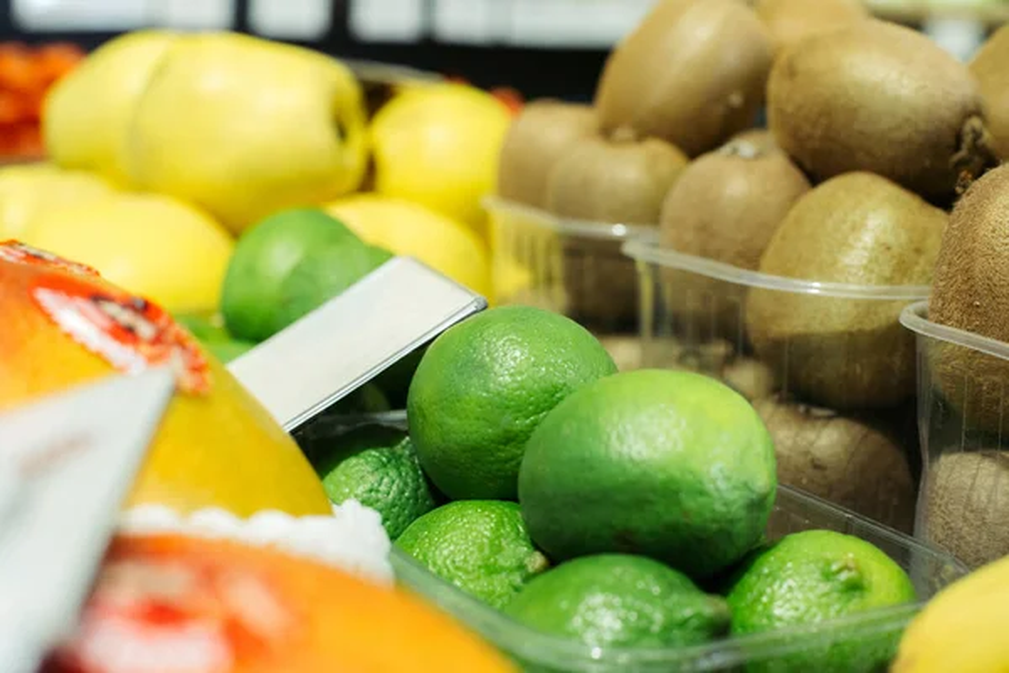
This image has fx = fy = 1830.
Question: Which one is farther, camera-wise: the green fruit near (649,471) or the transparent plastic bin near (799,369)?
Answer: The transparent plastic bin

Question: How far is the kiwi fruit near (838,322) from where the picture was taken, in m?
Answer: 0.545 m

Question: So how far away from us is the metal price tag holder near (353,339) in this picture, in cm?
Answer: 49.8 cm

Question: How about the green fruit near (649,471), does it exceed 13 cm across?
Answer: Nope

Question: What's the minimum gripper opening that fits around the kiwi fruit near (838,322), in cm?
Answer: 4.4 cm

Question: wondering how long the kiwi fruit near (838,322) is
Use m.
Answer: 0.071 m

